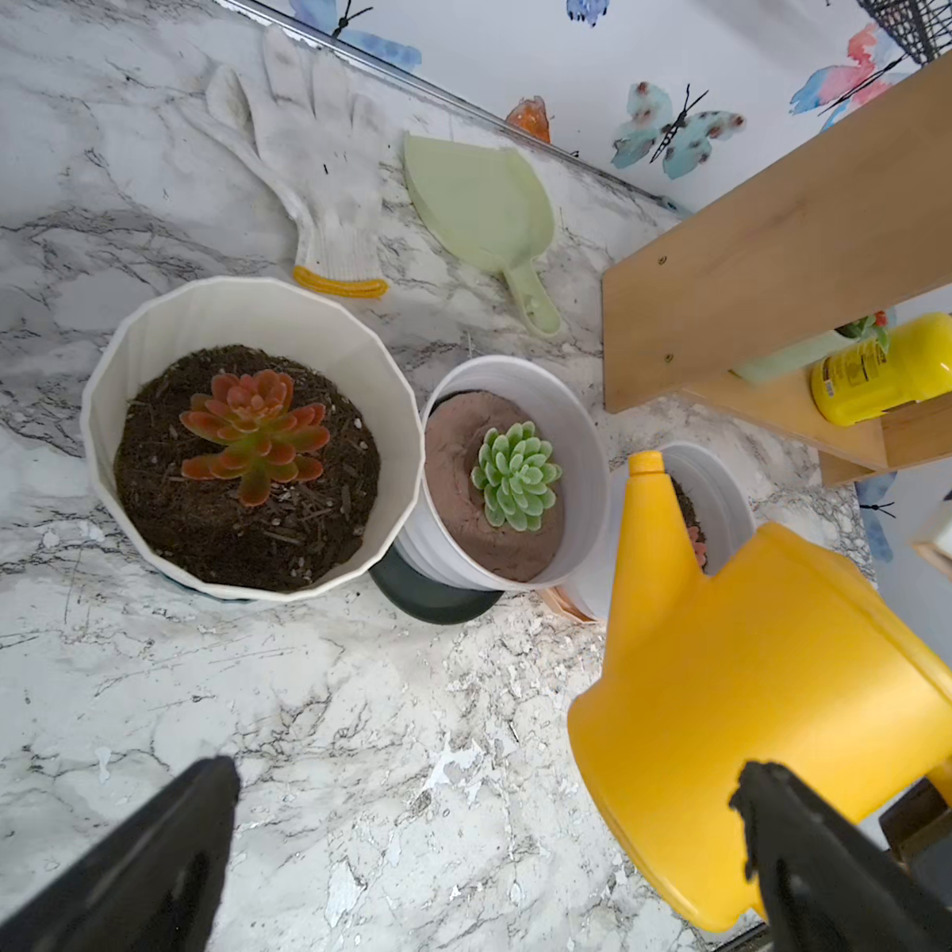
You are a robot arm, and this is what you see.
I want to touch the glove seen at [315, 157]. How should I move, in my own frame in cm? 13.2 cm left / 11.4 cm up / 41.2 cm forward
